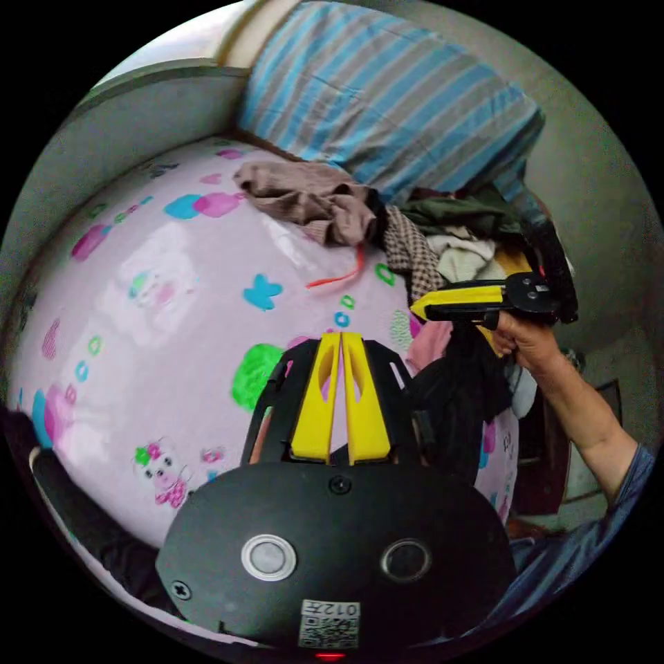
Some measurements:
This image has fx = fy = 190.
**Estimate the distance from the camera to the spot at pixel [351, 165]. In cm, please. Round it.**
60 cm

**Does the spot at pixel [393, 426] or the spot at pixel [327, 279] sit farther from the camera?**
the spot at pixel [327, 279]

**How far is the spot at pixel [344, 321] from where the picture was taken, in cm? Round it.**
40 cm

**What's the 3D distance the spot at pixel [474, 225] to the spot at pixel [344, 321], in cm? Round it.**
45 cm

